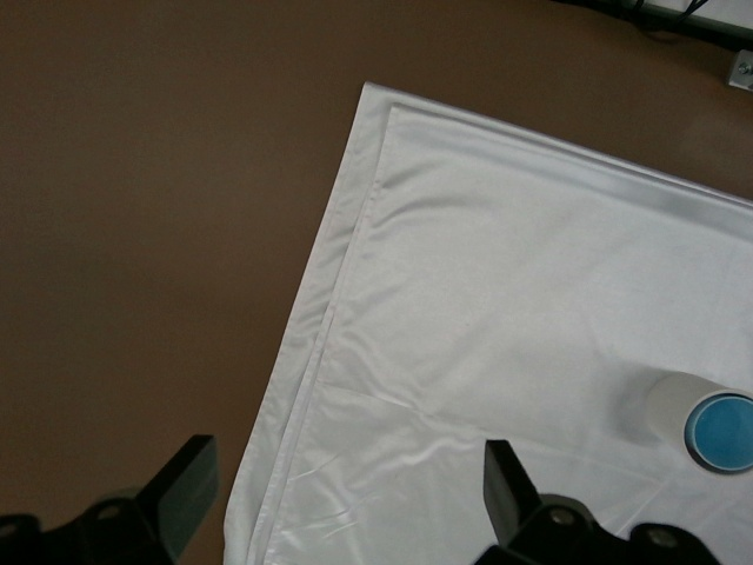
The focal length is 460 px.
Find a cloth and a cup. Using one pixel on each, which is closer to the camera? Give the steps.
Cloth: at (508, 279), depth ≈ 55.2 cm
Cup: at (704, 417), depth ≈ 45.9 cm
Comparison: 45.9 < 55.2
Answer: cup
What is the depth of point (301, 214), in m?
0.570
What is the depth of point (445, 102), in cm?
54.8
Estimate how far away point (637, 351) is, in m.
0.544
